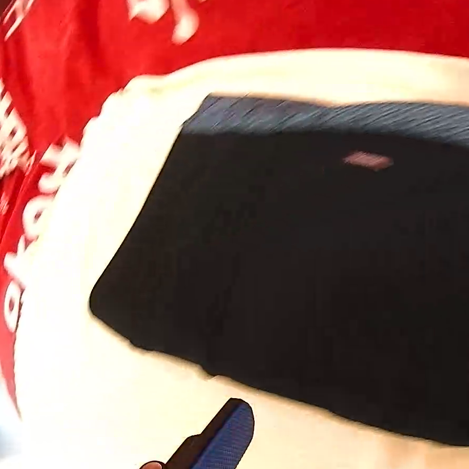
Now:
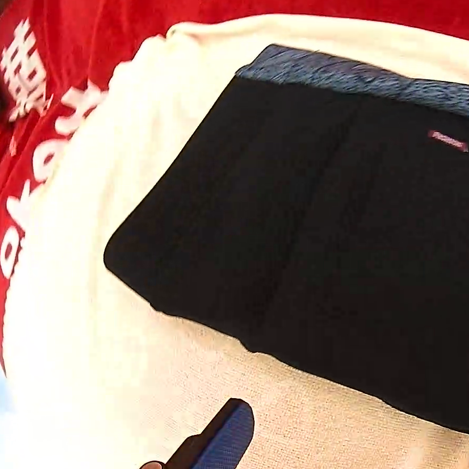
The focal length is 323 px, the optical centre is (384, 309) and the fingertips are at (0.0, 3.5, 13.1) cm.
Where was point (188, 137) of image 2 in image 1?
[151, 188]
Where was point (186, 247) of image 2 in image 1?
[154, 287]
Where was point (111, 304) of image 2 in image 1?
[99, 346]
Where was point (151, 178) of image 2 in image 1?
[123, 229]
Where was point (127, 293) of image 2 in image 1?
[111, 335]
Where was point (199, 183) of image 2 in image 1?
[161, 230]
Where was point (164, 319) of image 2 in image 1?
[143, 355]
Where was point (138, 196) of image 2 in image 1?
[115, 246]
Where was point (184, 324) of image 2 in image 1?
[159, 358]
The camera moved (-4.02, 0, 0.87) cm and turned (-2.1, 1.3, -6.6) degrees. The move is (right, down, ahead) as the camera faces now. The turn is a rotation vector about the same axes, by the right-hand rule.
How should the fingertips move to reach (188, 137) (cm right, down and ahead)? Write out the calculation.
Same point in image 1: (151, 188)
Lens distortion: too large to triangulate
Depth ≈ 20.0 cm
Right of the camera ≈ -15.9 cm
Down from the camera ≈ -14.0 cm
Offset = (right, down, depth) - fingertips = (-15.9, -14.0, 20.0) - (0.0, 3.5, 13.1) = (-15.9, -17.5, 6.9) cm
If I closed now, would that point be between the fingertips? no
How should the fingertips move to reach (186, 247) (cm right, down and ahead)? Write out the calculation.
Same point in image 1: (154, 287)
Lens distortion: too large to triangulate
Depth ≈ 17.2 cm
Right of the camera ≈ -12.3 cm
Down from the camera ≈ -3.9 cm
Offset = (right, down, depth) - fingertips = (-12.3, -3.9, 17.2) - (0.0, 3.5, 13.1) = (-12.3, -7.4, 4.1) cm
If I closed now, would that point be between the fingertips? no
